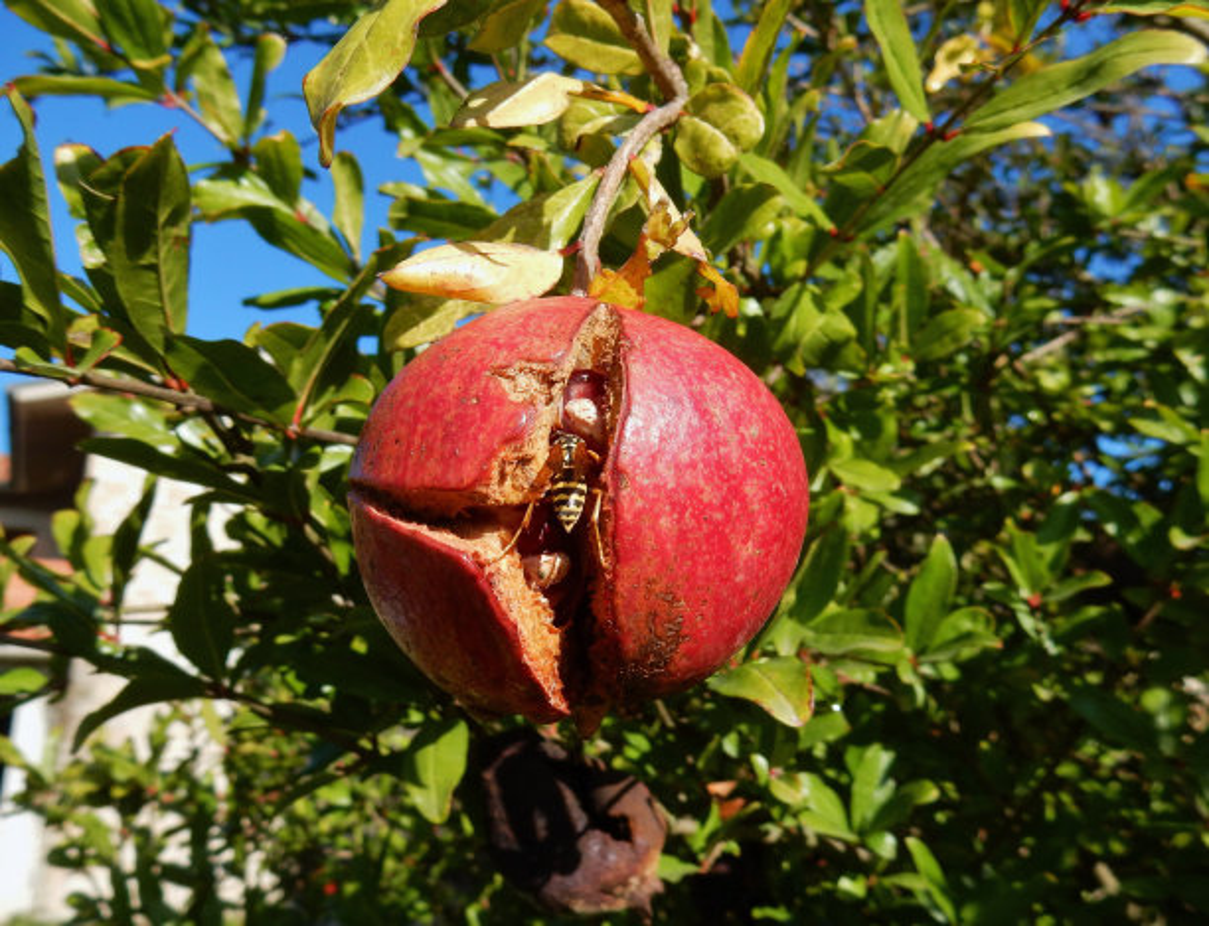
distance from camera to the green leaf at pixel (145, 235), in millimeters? Roughly 218 mm from the viewpoint.
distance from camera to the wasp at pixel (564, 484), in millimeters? Roughly 173 mm from the viewpoint.
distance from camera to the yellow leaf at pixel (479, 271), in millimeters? Roughly 191 mm from the viewpoint.
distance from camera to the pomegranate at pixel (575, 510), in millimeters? Roughly 170 mm from the viewpoint.
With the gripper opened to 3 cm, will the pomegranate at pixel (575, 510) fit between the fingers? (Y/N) N
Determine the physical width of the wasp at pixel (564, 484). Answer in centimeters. Roughly 1.0 cm.
